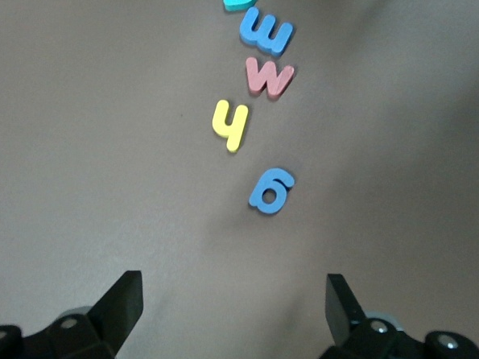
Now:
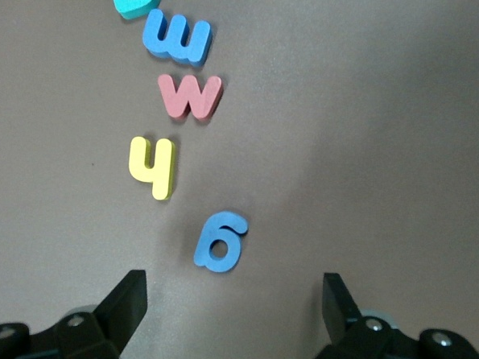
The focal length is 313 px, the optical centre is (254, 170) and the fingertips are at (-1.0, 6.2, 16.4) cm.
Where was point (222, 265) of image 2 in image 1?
[270, 208]
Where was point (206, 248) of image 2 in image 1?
[259, 193]
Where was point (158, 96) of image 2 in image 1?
[243, 72]
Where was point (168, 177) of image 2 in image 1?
[241, 135]
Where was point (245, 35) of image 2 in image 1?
[317, 39]
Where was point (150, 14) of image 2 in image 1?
[249, 10]
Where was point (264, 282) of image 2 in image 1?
[298, 229]
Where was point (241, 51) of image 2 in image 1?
[312, 51]
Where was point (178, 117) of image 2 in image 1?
[256, 91]
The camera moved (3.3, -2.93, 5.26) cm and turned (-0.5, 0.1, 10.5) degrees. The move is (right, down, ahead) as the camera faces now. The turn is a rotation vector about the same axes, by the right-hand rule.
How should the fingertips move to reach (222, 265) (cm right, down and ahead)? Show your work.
In image 1: (270, 208)
Lens distortion: small
With the camera's turn undone = (270, 208) rotated by (0.5, -0.1, -10.5) degrees = (276, 202)
Disparity in y = 202 - 265 = -63 px
Pixels from centre = 202 - 170 = 32 px
Depth = (focal length · move down - pixels from centre · move ahead) / disparity = (313 · (-2.93) - 32 · 5.26) / (-63) = (-917.09 - 168.32) / (-63) = -1085.41 / (-63) = 17.2 cm
Right of the camera = (x - centre x) · depth / focal length = (222 - 254) · 17.2 / 313 = -1.8 cm
Down from the camera = (y - centre y) · depth / focal length = (265 - 170) · 17.2 / 313 = 5.2 cm
From the fingertips = (right, down, depth) - fingertips = (-1.8, 5.2, 17.2) - (-1.0, 6.2, 16.4) = (-0.8, -1.0, 0.8) cm
Between the fingers? maybe
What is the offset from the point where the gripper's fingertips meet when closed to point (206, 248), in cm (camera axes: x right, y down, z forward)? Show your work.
In image 1: (259, 193)
Lens distortion: small
With the camera's turn undone = (259, 193) rotated by (0.5, -0.1, -10.5) degrees = (262, 189)
Disparity in y = 189 - 248 = -59 px
Pixels from centre = 189 - 170 = 19 px
Depth = (focal length · move down - pixels from centre · move ahead) / disparity = (313 · (-2.93) - 19 · 5.26) / (-59) = (-917.09 - 99.94) / (-59) = -1017.03 / (-59) = 17.2 cm
Right of the camera = (x - centre x) · depth / focal length = (206 - 254) · 17.2 / 313 = -2.6 cm
Down from the camera = (y - centre y) · depth / focal length = (248 - 170) · 17.2 / 313 = 4.3 cm
From the fingertips = (right, down, depth) - fingertips = (-2.6, 4.3, 17.2) - (-1.0, 6.2, 16.4) = (-1.6, -1.9, 0.8) cm
Between the fingers? no
